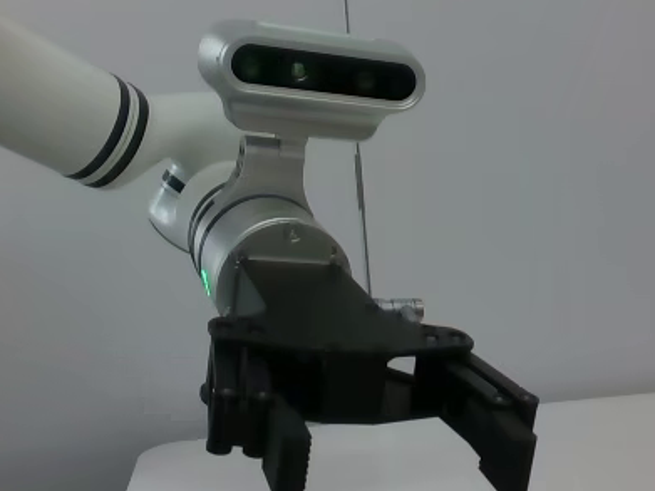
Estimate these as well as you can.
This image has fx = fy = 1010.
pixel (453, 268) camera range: 82.0 centimeters
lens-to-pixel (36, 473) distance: 83.5 centimeters
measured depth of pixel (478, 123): 80.6 centimeters
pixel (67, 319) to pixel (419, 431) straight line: 29.3 centimeters
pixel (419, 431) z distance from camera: 79.4 centimeters
